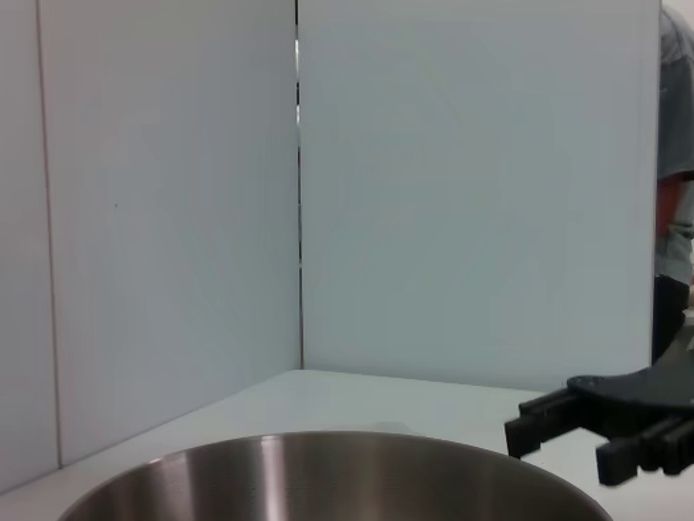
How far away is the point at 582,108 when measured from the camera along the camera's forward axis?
857mm

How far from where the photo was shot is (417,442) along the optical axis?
41.4cm

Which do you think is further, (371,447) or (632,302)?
(632,302)

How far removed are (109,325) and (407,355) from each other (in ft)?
1.287

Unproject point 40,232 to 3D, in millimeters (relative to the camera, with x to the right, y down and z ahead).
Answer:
(-238, -22, 623)

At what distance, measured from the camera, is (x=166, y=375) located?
76.7cm

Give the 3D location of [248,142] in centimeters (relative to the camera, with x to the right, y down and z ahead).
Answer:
(-11.0, -13.2, 90.2)

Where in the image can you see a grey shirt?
(686, 102)

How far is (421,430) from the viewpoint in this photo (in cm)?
73.3

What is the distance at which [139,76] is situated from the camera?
73.1 centimetres

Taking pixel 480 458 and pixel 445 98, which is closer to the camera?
pixel 480 458

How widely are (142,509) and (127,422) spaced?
1.190 ft

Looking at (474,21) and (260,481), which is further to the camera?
(474,21)

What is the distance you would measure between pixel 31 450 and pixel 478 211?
1.746 feet

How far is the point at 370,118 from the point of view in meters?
0.966

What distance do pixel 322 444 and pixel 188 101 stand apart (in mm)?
477

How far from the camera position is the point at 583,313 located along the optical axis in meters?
0.872

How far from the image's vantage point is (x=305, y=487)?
41.6 centimetres
